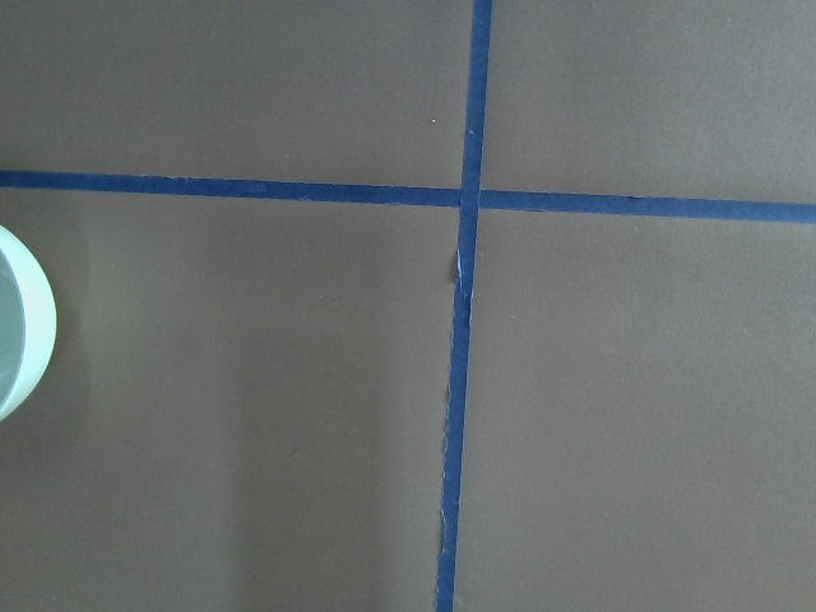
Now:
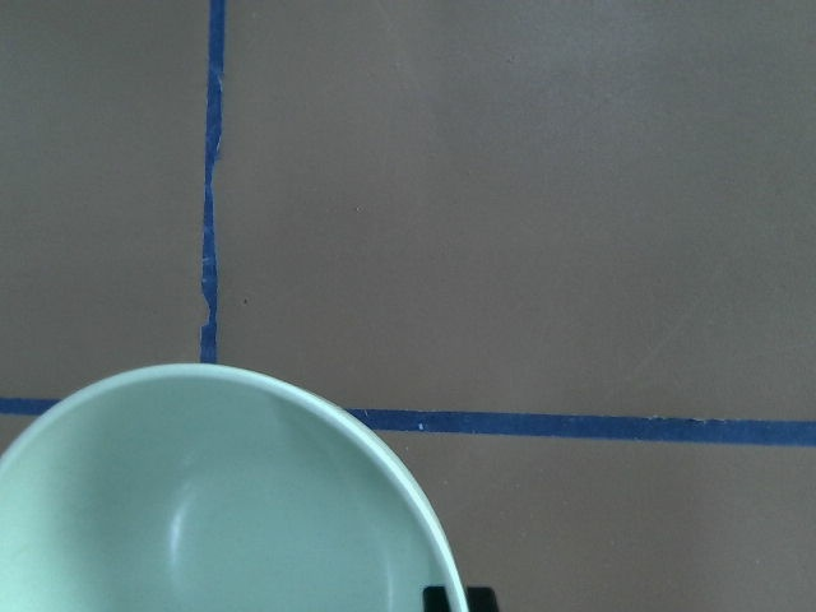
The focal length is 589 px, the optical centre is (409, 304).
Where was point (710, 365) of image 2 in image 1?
[181, 138]
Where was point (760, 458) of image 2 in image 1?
[208, 205]
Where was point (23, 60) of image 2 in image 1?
out of view
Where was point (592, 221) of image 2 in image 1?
[108, 26]
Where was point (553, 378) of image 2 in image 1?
[77, 145]
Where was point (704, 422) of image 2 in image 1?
[174, 179]
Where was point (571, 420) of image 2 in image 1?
[88, 177]
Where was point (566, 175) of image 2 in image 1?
out of view
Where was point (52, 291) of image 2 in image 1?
out of view
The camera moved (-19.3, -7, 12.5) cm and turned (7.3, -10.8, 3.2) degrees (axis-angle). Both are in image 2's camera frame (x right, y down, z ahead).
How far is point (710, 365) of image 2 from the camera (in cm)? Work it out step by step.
Same point in image 1: (181, 138)
Lens distortion: small
With the camera's turn undone = (181, 138) rotated by (-7.3, 10.8, -3.2) degrees = (299, 232)
Disparity in x = 299 − 710 = -411 px
Pixels from centre = 299 − 409 = -110 px
Depth = (focal length × move right − pixels from centre × move ahead) / disparity = (589 × (-19.3) − (-110) × 12.5) / (-411) = (-11367.7 − (-1375)) / (-411) = -9992.7 / (-411) = 24.3 cm
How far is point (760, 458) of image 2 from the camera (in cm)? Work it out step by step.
Same point in image 1: (208, 205)
Lens distortion: small
With the camera's turn undone = (208, 205) rotated by (-7.3, 10.8, -3.2) degrees = (325, 291)
Disparity in x = 325 − 760 = -435 px
Pixels from centre = 325 − 409 = -84 px
Depth = (focal length × move right − pixels from centre × move ahead) / disparity = (589 × (-19.3) − (-84) × 12.5) / (-435) = (-11367.7 − (-1050)) / (-435) = -10317.7 / (-435) = 23.7 cm
